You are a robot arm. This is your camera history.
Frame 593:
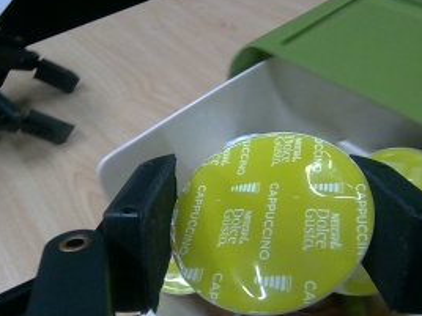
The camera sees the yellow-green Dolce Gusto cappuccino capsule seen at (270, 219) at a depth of 7.9 cm.
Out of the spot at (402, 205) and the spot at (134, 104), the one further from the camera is the spot at (134, 104).
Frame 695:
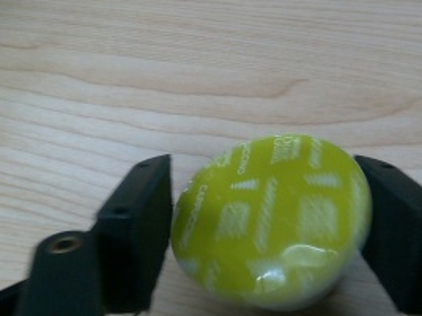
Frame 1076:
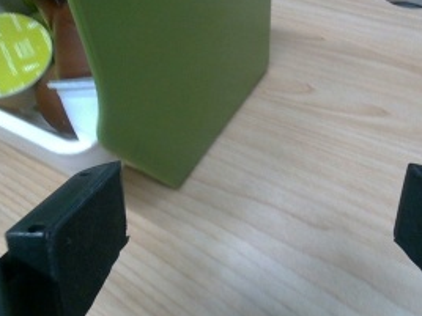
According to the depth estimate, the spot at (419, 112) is 20.6 cm from the camera.
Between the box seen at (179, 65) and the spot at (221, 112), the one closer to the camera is the box seen at (179, 65).
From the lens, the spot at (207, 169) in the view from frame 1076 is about 19.3 cm away.
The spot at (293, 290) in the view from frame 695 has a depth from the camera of 6.8 cm.
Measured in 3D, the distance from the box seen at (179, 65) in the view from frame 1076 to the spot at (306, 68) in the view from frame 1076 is 13.2 cm.
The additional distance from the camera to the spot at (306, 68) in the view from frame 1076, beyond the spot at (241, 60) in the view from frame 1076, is 4.7 cm.
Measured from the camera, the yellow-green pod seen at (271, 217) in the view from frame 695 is 7.6 cm away.
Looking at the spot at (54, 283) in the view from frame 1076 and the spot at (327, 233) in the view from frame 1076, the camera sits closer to the spot at (54, 283) in the view from frame 1076.
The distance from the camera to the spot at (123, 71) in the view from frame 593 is 41.0 cm.
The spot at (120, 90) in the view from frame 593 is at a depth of 38.5 cm.
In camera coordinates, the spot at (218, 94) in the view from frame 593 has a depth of 18.9 cm.
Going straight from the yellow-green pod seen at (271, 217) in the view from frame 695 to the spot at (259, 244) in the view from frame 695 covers 0.7 cm.
